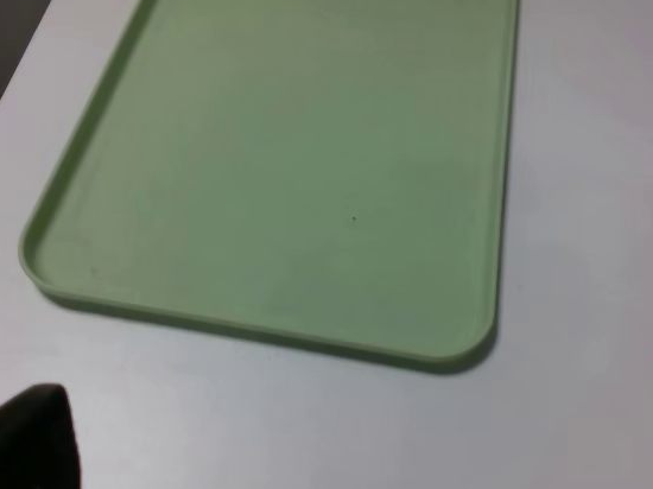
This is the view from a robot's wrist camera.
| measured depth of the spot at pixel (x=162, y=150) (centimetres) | 46 |
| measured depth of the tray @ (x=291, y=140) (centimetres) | 47 |
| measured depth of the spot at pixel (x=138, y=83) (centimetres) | 49 |
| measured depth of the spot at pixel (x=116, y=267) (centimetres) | 41 |
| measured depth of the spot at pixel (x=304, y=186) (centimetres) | 45 |
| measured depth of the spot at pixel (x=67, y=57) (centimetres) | 51 |
